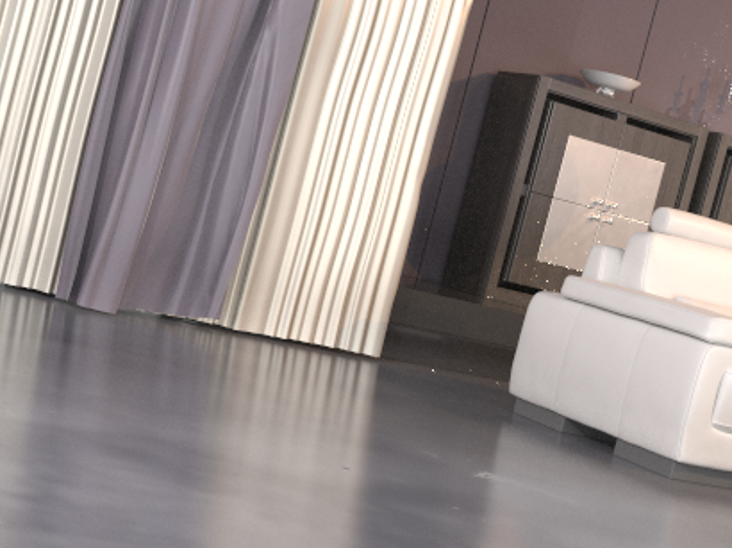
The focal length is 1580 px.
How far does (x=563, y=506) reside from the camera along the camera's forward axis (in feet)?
12.9

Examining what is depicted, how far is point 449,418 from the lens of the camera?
16.6 ft

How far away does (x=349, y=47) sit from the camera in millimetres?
6008

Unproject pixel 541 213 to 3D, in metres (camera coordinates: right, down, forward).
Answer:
(0.83, -0.29, 7.53)

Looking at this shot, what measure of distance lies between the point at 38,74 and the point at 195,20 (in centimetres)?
57

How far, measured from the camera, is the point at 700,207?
8.05 m

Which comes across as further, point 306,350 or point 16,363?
point 306,350

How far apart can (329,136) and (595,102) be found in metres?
2.00

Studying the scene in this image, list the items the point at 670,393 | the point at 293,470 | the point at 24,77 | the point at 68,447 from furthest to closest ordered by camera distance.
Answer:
the point at 24,77 > the point at 670,393 > the point at 293,470 > the point at 68,447

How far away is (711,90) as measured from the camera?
8454 mm

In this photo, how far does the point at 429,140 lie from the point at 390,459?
2.53m

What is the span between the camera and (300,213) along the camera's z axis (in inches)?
237

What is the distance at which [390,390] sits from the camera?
5.43 meters

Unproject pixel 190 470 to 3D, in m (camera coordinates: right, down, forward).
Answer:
(-0.35, 0.39, 3.17)

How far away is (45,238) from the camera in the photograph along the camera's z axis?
555 centimetres

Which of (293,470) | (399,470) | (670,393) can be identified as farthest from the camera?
(670,393)

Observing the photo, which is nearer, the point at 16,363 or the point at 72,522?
the point at 72,522

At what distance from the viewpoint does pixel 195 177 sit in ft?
18.7

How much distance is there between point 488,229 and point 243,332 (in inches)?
73.3

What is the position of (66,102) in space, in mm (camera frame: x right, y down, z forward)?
(-1051, -602, 5509)

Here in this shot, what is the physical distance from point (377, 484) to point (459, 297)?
3.38m

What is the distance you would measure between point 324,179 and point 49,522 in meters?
3.66

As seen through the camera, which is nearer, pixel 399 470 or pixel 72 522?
pixel 72 522
